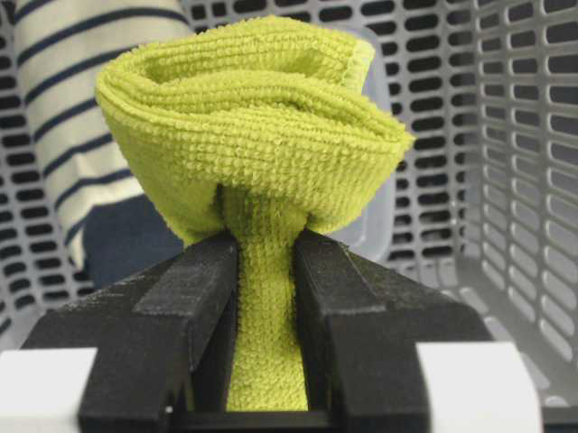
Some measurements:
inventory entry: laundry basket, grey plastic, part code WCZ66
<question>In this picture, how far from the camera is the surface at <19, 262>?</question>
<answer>43.2 cm or so.</answer>
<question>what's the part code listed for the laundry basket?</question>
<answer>the part code is WCZ66.</answer>
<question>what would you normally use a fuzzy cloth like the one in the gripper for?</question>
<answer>wiping and cleaning surfaces</answer>
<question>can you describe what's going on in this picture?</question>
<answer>a dark two-fingered gripper is pinching a bright yellow cloth over a grey plastic basket with lots of holes. in the basket there's a cream and navy striped fabric item, and a clear plastic item is partly hidden behind the cloth.</answer>
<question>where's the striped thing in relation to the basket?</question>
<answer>the striped thing is in the grey basket, over on the left.</answer>
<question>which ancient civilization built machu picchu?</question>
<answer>machu picchu was built by the inca.</answer>
